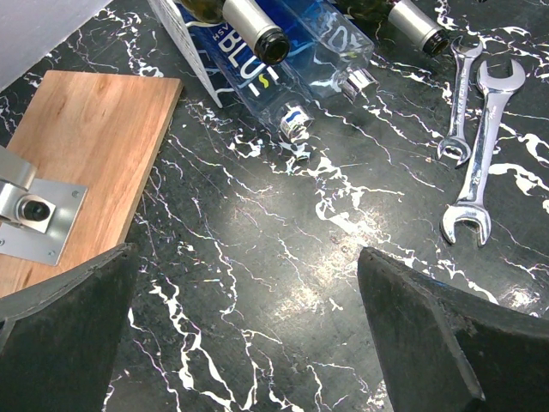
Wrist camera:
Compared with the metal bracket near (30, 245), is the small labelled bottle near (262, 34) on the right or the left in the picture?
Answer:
Right
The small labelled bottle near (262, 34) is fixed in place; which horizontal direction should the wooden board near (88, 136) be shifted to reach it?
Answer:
Right
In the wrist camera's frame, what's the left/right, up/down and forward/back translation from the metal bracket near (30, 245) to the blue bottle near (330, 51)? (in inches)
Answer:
Right by 13.5 inches, up by 8.2 inches and back by 1.6 inches
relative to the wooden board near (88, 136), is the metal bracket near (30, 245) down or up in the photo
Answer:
Down
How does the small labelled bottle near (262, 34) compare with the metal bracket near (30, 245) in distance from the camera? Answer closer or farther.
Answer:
Closer
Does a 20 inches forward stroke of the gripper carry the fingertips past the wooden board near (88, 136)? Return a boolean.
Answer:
True
